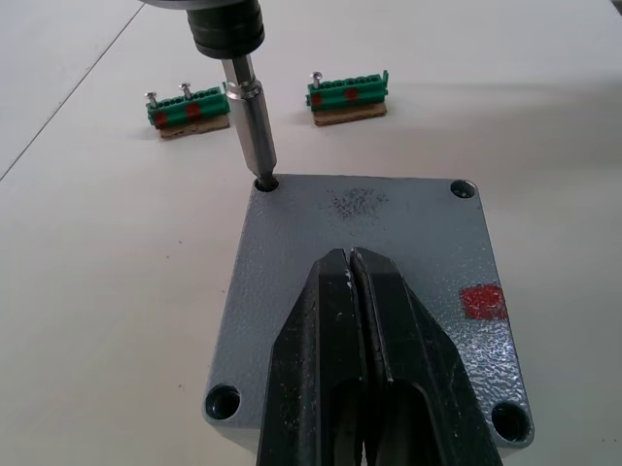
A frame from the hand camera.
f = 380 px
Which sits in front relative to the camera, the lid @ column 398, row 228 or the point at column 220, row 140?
the lid @ column 398, row 228

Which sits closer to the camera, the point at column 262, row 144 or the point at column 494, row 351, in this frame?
the point at column 494, row 351

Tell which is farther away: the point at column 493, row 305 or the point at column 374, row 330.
the point at column 493, row 305

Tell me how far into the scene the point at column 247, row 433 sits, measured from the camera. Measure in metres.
about 0.08 metres

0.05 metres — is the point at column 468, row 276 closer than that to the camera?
no

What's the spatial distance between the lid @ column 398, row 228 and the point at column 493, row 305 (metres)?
about 0.03 metres

